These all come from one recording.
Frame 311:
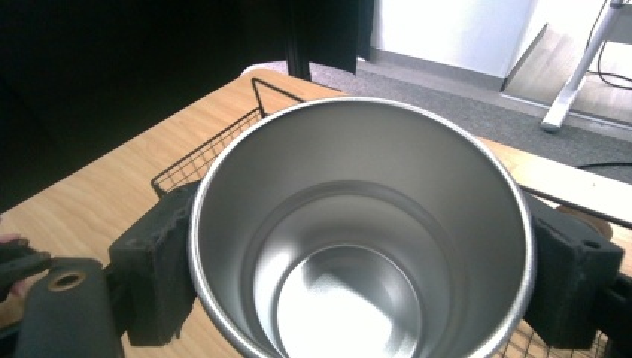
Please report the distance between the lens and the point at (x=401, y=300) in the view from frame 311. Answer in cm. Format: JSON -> {"answer_cm": 10.4}
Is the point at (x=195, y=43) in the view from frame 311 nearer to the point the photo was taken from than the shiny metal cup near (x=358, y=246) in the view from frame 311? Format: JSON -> {"answer": false}
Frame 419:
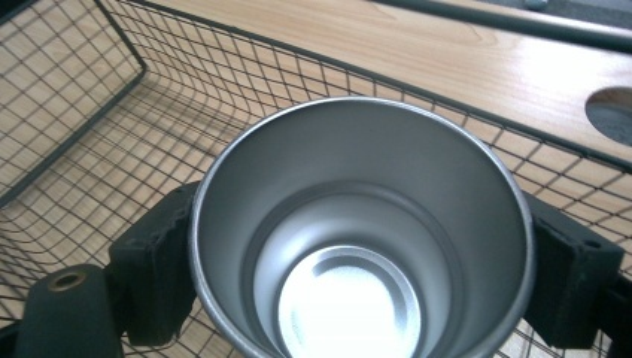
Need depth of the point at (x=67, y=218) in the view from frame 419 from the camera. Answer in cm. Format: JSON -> {"answer_cm": 20.7}
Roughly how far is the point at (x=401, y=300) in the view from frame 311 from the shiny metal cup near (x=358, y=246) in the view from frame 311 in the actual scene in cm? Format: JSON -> {"answer_cm": 2.4}
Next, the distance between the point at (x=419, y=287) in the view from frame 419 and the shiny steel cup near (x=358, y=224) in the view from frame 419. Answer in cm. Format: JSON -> {"answer_cm": 2.9}
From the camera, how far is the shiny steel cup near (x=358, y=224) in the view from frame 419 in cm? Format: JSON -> {"answer_cm": 11.6}
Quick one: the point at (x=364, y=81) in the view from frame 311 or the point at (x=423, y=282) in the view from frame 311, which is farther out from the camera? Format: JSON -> {"answer": "point at (x=364, y=81) in the view from frame 311"}
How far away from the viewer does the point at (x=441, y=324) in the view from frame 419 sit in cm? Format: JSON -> {"answer_cm": 9.3}
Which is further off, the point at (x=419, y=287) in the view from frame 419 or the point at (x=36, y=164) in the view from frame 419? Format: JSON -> {"answer": "point at (x=36, y=164) in the view from frame 419"}
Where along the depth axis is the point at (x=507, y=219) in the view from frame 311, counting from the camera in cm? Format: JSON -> {"answer_cm": 7.7}
